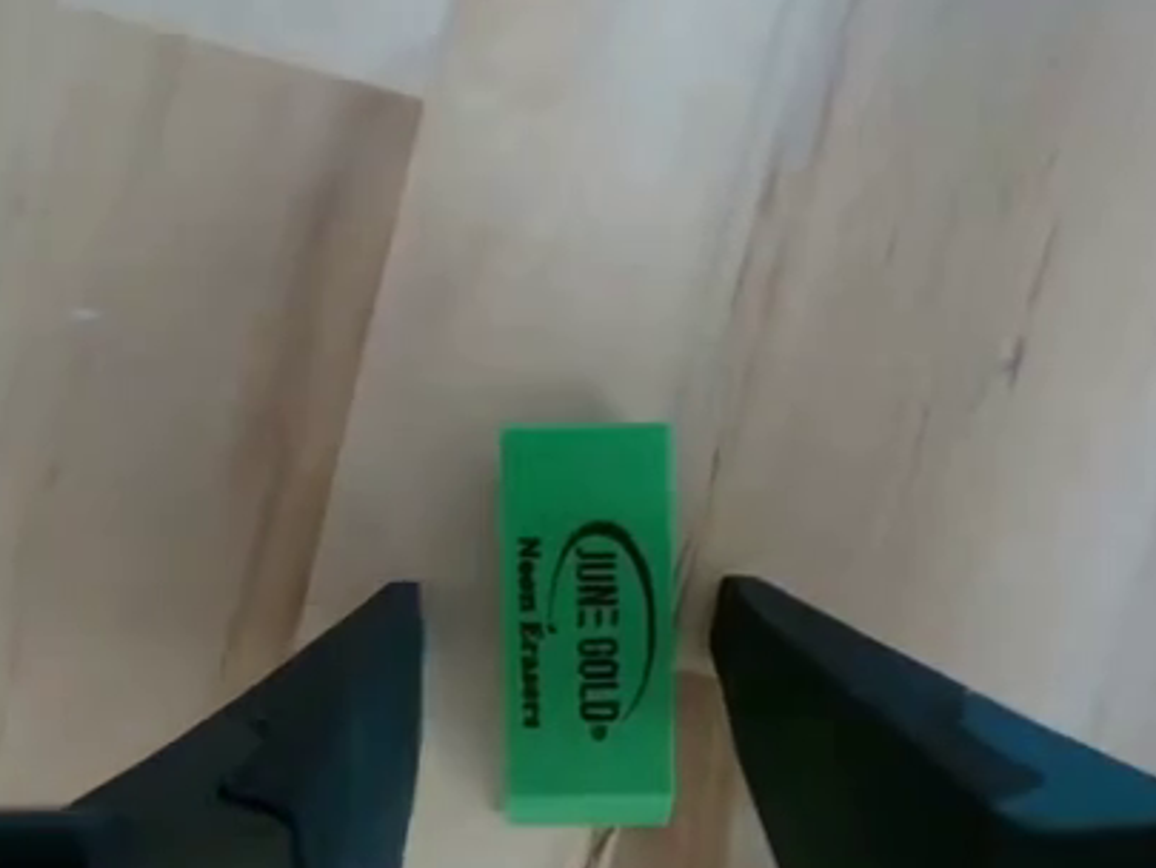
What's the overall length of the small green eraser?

42 mm

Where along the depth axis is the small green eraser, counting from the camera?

95 mm

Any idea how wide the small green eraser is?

18 mm

